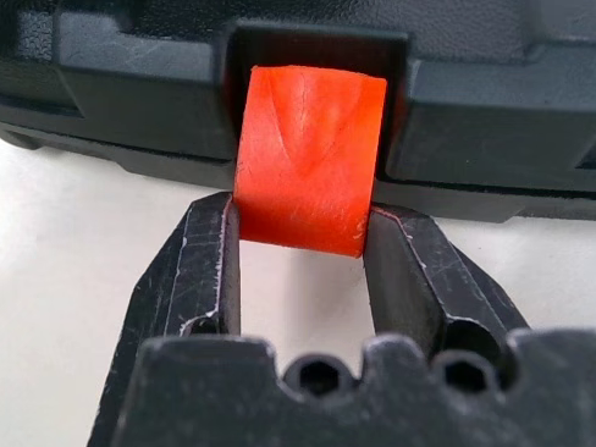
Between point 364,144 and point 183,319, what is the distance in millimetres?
50

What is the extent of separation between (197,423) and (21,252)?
123mm

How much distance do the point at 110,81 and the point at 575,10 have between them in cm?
9.3

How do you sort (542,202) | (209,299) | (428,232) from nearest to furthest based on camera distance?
(209,299) → (428,232) → (542,202)

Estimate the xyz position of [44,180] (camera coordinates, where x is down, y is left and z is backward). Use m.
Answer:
(-0.014, 0.084, -0.154)

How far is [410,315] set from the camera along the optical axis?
0.075 metres

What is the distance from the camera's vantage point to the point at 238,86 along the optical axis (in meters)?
0.101

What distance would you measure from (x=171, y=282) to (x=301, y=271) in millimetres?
69

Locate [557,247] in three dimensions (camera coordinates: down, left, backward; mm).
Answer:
(6, -72, -139)

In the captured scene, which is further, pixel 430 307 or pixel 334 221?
pixel 334 221

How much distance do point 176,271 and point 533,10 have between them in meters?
0.082

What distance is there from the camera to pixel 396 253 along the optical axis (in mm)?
84

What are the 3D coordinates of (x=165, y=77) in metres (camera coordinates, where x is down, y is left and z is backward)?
(-0.030, 0.027, -0.094)

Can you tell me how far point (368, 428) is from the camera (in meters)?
0.050

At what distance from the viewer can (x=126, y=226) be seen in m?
0.147

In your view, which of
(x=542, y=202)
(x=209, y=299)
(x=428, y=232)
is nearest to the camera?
(x=209, y=299)

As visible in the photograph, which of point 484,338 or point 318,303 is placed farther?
point 318,303

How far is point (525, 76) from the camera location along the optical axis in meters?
0.088

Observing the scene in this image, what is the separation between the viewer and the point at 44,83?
0.107 metres

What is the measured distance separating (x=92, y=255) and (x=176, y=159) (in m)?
0.046

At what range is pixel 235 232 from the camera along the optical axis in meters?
0.089

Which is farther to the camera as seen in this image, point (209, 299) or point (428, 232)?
point (428, 232)

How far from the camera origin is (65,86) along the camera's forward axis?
103 millimetres
